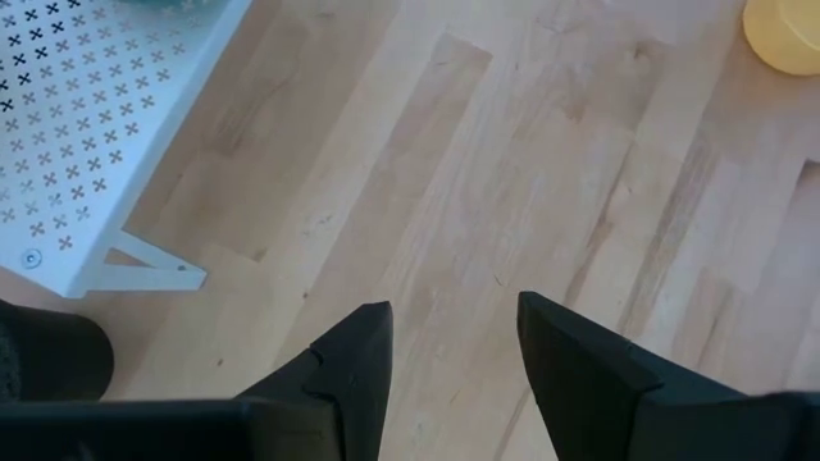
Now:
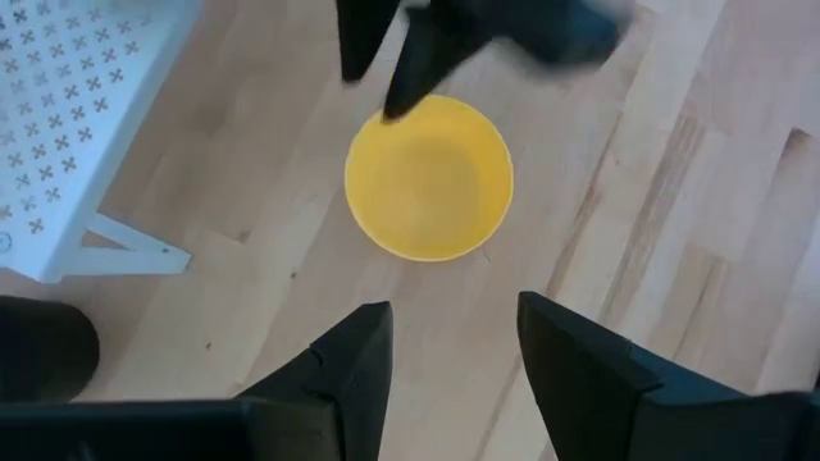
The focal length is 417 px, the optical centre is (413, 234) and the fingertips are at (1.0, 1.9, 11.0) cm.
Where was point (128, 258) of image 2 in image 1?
[147, 274]
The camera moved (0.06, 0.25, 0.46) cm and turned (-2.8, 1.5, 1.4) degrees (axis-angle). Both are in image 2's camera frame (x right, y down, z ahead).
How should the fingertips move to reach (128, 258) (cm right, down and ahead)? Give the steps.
In image 1: (147, 274)
Lens distortion: small
Corrected for the turn = (147, 274) rotated by (2.8, -1.5, -1.4) degrees = (133, 261)
Shift in x = 133 - 128 = 5 px, too small to triangulate
Depth by eye: about 24.9 cm
Right of the camera: about -17.2 cm
Down from the camera: about 1.4 cm
Offset = (right, down, depth) - fingertips = (-17.2, 1.4, 24.9) - (1.0, 1.9, 11.0) = (-18.2, -0.5, 13.9) cm
Between the fingers? no
